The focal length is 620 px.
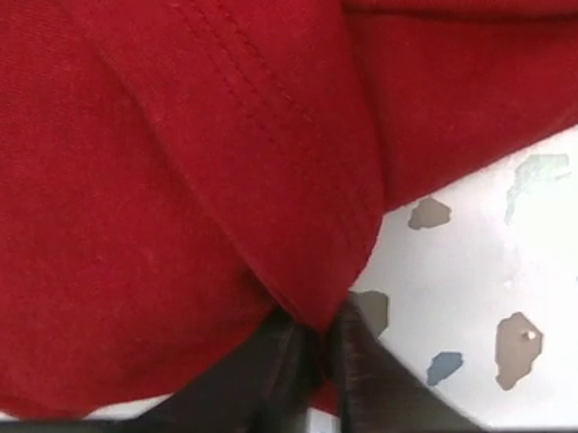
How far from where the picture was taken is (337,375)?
0.093 meters

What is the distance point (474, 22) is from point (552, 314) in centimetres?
7.5

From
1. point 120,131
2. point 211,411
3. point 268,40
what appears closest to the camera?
point 211,411

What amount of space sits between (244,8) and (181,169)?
1.26 inches

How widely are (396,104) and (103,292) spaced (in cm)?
7.6

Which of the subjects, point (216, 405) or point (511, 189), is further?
point (511, 189)

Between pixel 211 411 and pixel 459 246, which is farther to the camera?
pixel 459 246

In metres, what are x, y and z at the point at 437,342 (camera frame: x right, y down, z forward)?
(0.037, 0.032, 0.152)

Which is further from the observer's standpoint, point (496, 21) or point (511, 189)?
point (511, 189)

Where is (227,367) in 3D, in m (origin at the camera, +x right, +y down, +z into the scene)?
(-0.009, 0.024, 0.098)

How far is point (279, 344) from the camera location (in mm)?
108

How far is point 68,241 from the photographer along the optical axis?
0.139m

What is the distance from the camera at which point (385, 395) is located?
0.276ft

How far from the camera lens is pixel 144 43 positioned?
0.113 meters

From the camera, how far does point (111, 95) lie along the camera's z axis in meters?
0.127

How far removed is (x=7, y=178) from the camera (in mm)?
137

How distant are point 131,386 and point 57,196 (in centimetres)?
4.9

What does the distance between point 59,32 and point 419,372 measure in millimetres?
113

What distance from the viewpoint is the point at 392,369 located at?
0.094 meters

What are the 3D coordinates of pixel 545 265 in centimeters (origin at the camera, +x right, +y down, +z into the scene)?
(6.2, 1.2, 14.3)

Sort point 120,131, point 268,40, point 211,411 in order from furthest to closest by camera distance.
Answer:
1. point 120,131
2. point 268,40
3. point 211,411

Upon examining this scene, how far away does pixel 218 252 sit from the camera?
0.435ft
